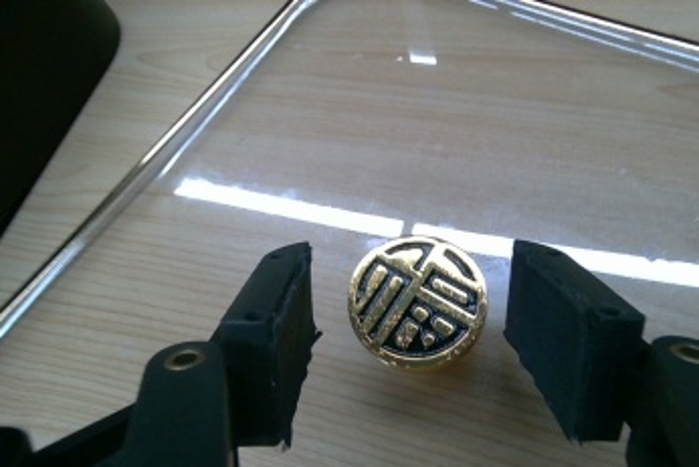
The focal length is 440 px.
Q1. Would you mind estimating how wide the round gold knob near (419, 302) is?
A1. 32 millimetres

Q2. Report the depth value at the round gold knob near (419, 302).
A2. 102 millimetres

